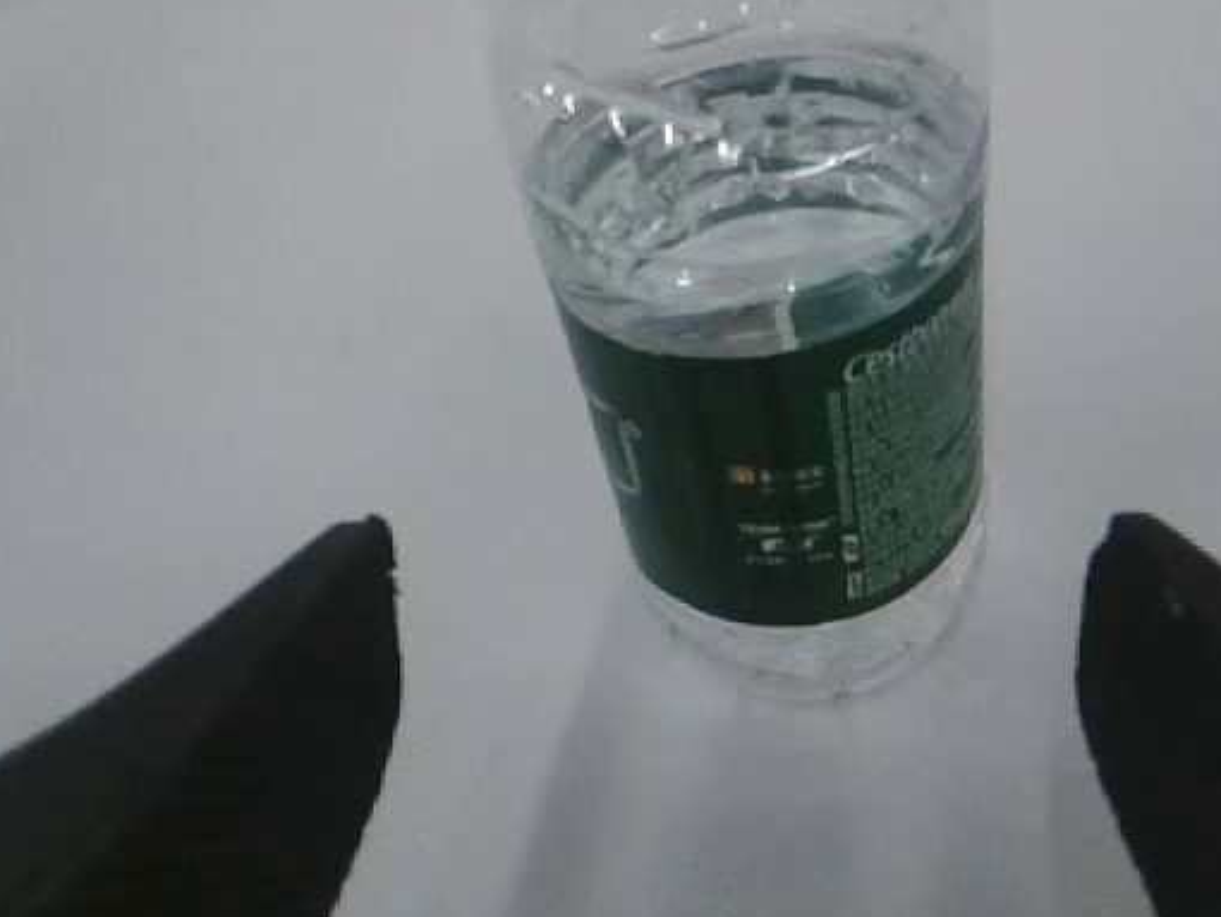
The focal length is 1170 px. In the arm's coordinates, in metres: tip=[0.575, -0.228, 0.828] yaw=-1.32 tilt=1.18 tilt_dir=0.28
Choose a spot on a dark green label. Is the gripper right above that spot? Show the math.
Dark green label: pixel (798, 439)
Going straight down, the gripper lands at: (765, 821)
Offset right in the image ~ 0.008 m
Offset up in the image ~ 0.022 m
Image right, in the arm's axes = (cos(yaw), sin(yaw)) = (cos(-1.32), sin(-1.32)) = (0.248, -0.969)
Image up, in the arm's axes = (-sin(yaw), cos(yaw)) = (0.969, 0.248)
Move = offset right * image right + offset up * image up = 0.008 * (0.248, -0.969) + 0.022 * (0.969, 0.248) = (0.023, -0.002) m
Goal = tip + move = (0.575, -0.228) + (0.023, -0.002) = (0.598, -0.230) m
Length of the move = sqrt(0.023**2 + (-0.002)**2) = 0.023 m
Lined up (within 0.02 m)? 0.023 >= 0.02, so no
